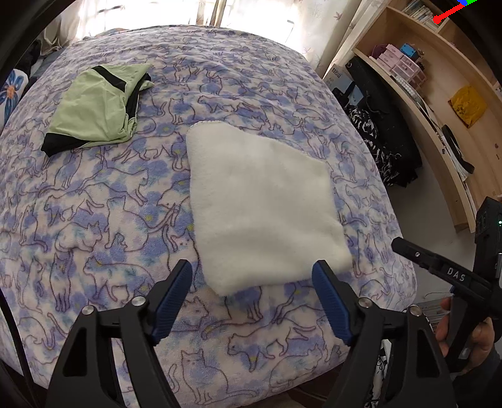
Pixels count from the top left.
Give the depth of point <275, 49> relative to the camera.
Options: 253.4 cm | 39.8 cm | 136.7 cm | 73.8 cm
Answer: 73.8 cm
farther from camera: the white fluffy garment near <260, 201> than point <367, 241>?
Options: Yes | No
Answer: No
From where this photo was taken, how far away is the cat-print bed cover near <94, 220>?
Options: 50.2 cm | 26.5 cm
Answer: 26.5 cm
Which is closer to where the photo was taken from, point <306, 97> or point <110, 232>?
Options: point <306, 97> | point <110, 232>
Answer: point <110, 232>
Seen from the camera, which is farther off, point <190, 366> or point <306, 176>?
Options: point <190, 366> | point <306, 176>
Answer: point <306, 176>
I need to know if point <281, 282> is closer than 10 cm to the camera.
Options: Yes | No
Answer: No
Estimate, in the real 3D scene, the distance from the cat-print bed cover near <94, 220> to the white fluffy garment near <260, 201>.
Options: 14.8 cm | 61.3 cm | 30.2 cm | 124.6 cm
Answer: 30.2 cm
